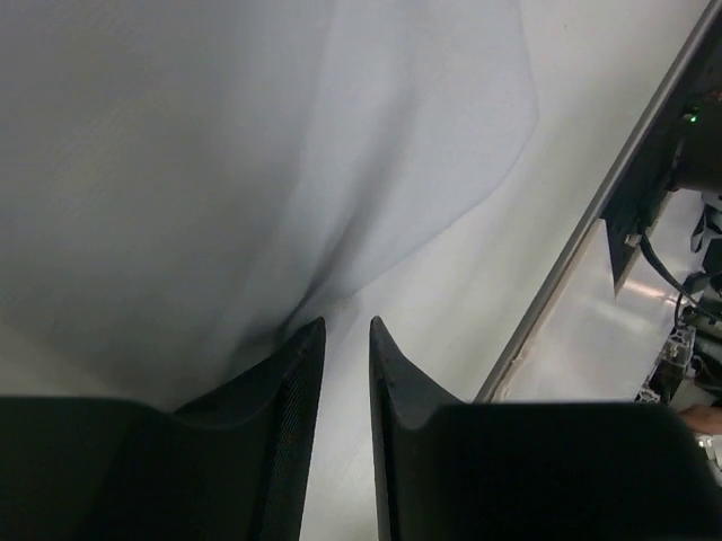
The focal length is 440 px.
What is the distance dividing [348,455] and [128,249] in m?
0.132

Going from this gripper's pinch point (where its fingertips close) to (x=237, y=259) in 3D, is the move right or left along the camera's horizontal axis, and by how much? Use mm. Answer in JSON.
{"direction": "left", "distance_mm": 27}

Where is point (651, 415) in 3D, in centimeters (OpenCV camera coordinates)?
(2.2, 1.1, 3.4)

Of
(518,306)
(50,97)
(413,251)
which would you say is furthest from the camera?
(518,306)

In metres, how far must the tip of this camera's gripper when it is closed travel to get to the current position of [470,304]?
0.092

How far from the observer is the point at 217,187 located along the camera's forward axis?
109mm

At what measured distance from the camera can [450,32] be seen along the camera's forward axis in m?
0.145

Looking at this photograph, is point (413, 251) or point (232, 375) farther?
point (413, 251)

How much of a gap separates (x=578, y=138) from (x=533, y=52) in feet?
0.244

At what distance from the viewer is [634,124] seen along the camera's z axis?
28.7 cm

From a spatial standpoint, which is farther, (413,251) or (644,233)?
(644,233)

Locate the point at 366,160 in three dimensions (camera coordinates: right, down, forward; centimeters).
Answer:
(0.2, -3.6, 13.9)

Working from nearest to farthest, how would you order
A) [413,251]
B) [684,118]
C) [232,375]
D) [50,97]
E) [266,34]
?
[50,97] < [266,34] < [232,375] < [413,251] < [684,118]

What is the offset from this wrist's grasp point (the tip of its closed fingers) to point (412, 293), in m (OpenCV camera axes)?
(0.027, -0.009, 0.032)

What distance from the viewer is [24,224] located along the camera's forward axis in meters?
0.086

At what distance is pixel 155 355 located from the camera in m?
0.114

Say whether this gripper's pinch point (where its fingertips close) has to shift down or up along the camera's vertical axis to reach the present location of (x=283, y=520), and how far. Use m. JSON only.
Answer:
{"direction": "down", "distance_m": 0.033}

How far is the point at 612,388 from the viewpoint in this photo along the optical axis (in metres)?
0.511

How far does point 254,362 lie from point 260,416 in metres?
0.069

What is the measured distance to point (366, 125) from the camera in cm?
13.4

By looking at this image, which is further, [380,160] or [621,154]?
[621,154]

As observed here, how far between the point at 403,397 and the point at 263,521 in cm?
3.2

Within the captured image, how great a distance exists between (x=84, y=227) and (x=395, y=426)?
77 mm

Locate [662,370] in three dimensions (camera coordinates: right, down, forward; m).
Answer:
(0.538, 0.170, 0.781)

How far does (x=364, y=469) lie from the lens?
20.4cm

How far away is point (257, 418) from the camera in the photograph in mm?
69
